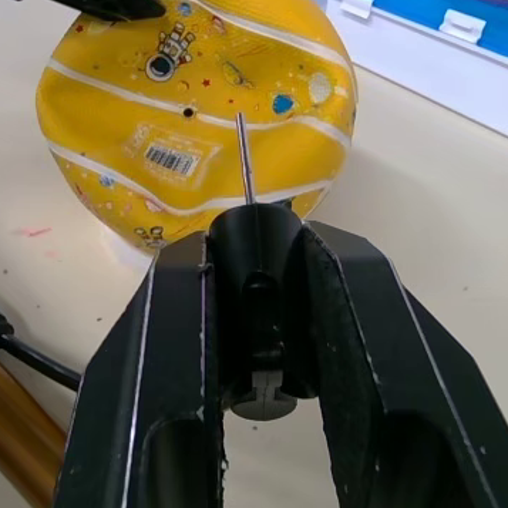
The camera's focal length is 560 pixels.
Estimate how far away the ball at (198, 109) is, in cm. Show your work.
Physical span ~ 15.2 cm
Edge pixels: (91, 209), (315, 2)
Apparent span = sqrt((315 - 91)**2 + (209 - 2)**2) = 305 px
Depth = focal length * physical span / apparent span = 560 * 15.2 / 305 = 27.9 cm
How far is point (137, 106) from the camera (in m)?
0.303
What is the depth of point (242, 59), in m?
0.283
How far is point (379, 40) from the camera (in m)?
0.557
